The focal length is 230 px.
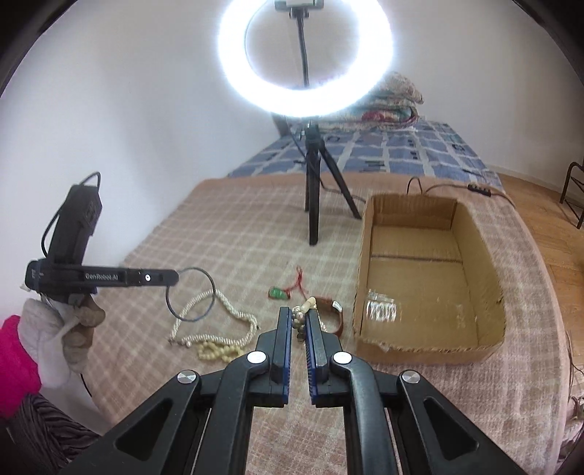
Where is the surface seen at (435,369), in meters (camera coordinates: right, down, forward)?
(0.158, 0.128, 0.190)

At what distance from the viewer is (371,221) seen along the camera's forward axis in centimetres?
36.0

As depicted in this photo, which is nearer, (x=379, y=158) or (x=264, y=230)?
(x=264, y=230)

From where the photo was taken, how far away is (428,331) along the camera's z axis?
0.715ft

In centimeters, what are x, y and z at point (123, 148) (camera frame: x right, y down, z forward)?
(-47.2, -29.4, 43.7)

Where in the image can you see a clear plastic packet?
(381, 311)

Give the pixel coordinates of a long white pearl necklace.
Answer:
(234, 314)

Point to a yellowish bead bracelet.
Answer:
(219, 353)

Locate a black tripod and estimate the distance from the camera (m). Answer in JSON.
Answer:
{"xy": [313, 212], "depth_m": 0.380}

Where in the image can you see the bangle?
[192,294]

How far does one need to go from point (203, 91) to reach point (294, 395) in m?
0.934

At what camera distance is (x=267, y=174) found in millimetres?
721

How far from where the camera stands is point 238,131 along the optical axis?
0.858 meters

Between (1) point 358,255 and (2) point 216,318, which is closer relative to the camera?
(2) point 216,318

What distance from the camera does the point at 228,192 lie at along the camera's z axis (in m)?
0.639

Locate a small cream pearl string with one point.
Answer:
(301,313)

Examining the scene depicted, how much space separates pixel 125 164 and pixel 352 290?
646 millimetres

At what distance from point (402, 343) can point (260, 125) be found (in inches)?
43.75

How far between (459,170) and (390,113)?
0.548 meters

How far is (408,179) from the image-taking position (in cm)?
49.3

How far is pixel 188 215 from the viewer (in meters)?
0.602

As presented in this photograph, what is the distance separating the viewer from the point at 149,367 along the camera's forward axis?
0.264 meters

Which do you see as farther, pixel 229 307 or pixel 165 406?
pixel 229 307
